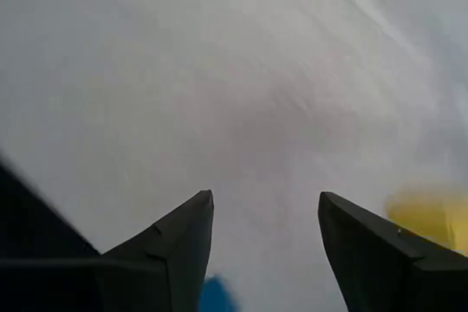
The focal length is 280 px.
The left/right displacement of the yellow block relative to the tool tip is 129mm to the right.
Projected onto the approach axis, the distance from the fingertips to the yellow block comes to 79mm.
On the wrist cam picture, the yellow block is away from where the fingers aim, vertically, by 57mm down.
